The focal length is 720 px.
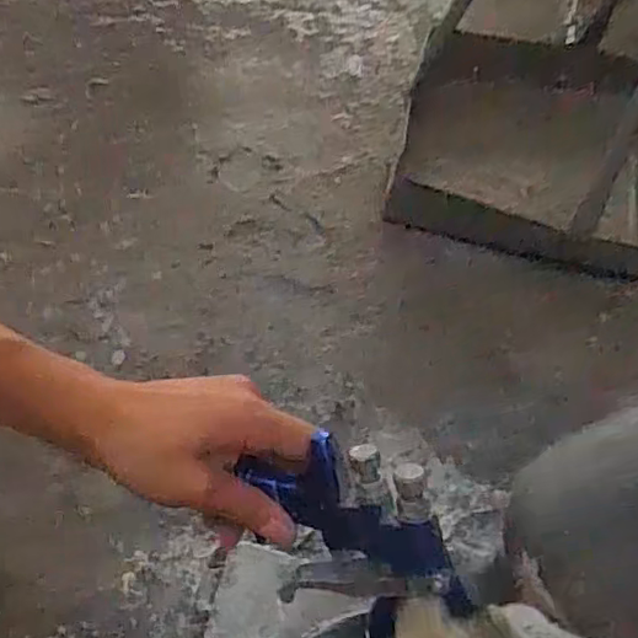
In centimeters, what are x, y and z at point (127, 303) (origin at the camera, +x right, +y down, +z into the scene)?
(-19.7, -1.5, 71.8)

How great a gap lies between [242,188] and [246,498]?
537mm

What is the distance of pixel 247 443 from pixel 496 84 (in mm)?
759

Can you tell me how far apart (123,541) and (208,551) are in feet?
0.242

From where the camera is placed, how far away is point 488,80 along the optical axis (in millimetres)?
986

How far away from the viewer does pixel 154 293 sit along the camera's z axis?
2.403 feet

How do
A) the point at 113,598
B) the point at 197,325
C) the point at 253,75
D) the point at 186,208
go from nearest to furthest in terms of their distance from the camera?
the point at 113,598
the point at 197,325
the point at 186,208
the point at 253,75

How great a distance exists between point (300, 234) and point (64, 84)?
35.4 centimetres

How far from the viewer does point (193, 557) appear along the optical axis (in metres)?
0.581

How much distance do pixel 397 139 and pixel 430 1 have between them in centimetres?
25.9

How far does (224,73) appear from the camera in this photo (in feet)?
3.071

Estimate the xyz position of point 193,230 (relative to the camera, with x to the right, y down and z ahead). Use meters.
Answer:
(-0.140, -0.092, 0.788)

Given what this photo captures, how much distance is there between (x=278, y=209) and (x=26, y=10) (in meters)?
0.429

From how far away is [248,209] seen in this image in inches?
32.16

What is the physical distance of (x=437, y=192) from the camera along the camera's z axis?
2.797ft

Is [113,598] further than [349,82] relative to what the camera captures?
No

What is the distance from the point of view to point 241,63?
0.949 meters

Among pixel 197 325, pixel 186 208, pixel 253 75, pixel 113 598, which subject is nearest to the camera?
pixel 113 598

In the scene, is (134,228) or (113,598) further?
(134,228)

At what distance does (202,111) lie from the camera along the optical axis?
0.891m

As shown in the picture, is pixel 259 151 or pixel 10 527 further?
pixel 259 151

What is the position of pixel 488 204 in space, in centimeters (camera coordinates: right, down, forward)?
(17.0, -11.3, 84.8)

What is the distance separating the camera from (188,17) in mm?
1014
